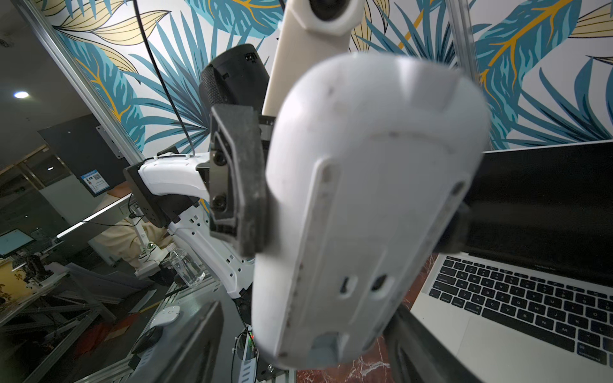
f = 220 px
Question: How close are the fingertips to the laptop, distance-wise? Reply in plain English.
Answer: About 17.1 inches from the laptop.

